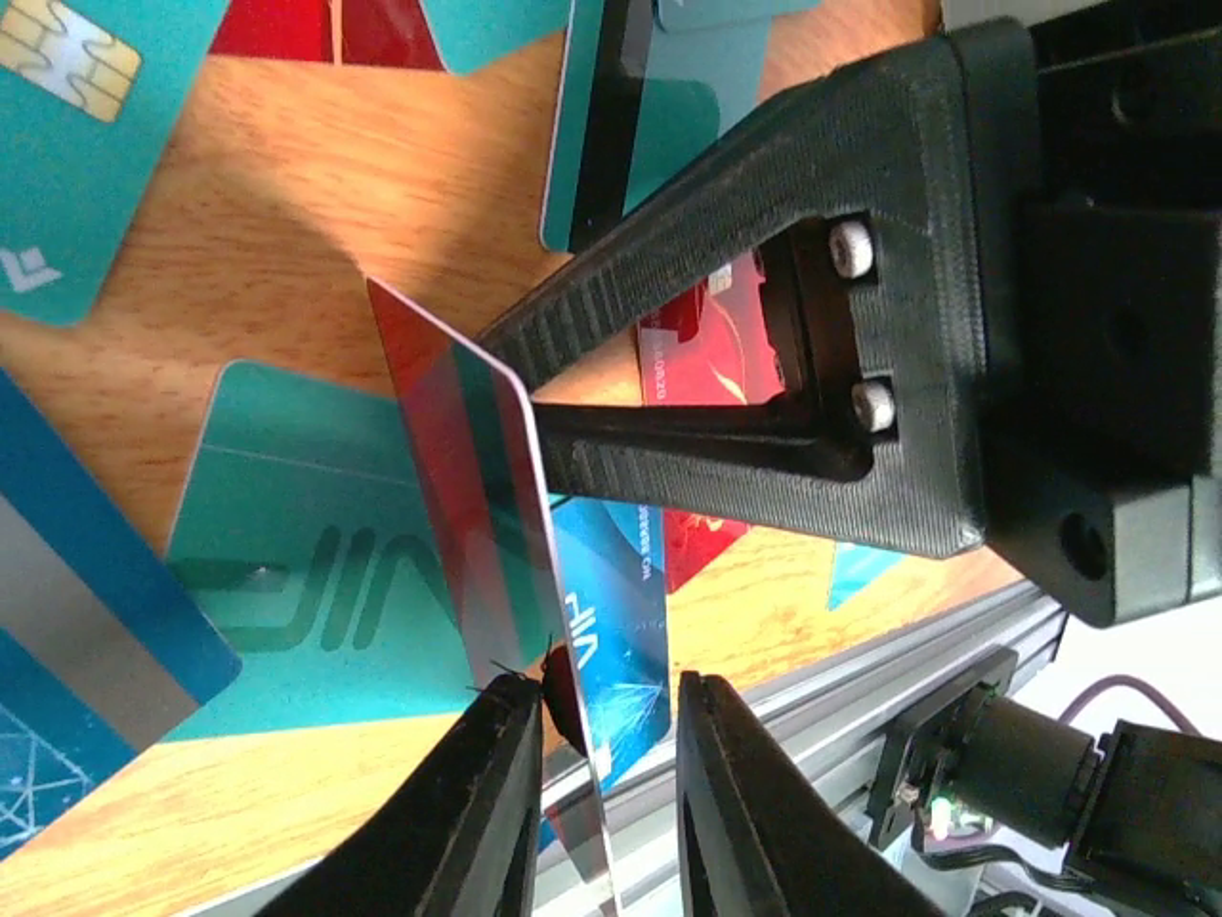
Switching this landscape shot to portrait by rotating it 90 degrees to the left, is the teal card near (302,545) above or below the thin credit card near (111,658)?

above

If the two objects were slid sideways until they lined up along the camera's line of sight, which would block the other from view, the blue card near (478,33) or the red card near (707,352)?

the blue card

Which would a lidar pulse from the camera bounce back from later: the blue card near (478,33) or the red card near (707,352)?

the red card

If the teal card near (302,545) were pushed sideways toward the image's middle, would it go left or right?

right

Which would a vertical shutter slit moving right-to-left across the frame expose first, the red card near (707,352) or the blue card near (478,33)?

the red card

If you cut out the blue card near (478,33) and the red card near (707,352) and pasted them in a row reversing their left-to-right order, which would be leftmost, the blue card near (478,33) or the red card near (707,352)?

the red card

